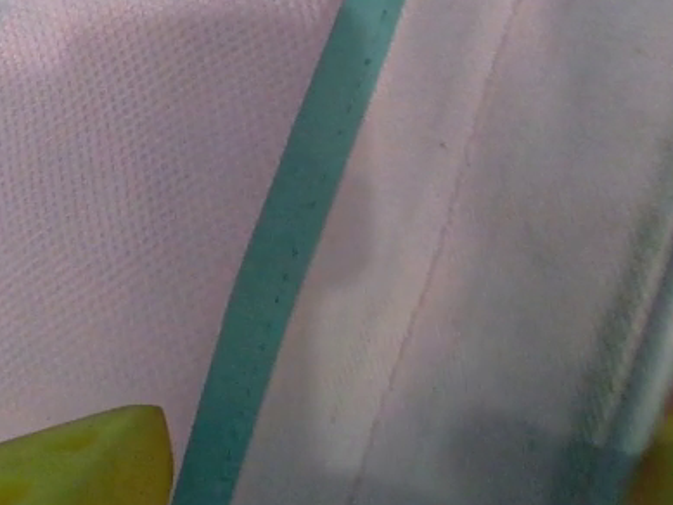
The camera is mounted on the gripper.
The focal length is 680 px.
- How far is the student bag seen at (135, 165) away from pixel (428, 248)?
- approximately 6.1 centimetres
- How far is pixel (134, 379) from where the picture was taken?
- approximately 12.6 centimetres
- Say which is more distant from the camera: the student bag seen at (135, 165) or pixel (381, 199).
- the student bag seen at (135, 165)
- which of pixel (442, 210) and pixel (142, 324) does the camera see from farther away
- pixel (142, 324)
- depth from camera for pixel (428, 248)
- approximately 9.9 centimetres
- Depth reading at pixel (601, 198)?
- approximately 8.5 centimetres
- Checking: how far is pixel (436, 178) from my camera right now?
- approximately 9.8 centimetres
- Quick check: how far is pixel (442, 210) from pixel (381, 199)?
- approximately 0.9 centimetres
